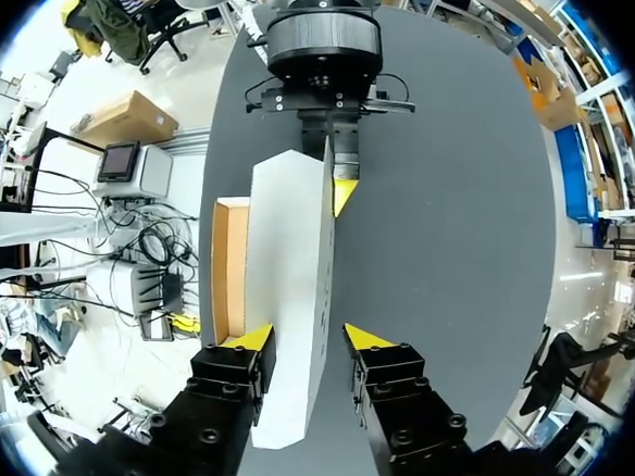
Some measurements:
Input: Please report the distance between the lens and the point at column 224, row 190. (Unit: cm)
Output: Its depth is about 29.8 cm.
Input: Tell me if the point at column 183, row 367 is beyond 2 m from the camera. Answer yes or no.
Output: no
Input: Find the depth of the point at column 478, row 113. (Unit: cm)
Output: Maybe 30.0 cm.
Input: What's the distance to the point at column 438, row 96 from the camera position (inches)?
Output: The point at column 438, row 96 sits about 11.8 in away.
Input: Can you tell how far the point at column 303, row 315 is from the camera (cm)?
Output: Close to 13.3 cm.
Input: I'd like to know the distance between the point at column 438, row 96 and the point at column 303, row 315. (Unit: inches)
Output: About 15.9 in, straight-line.
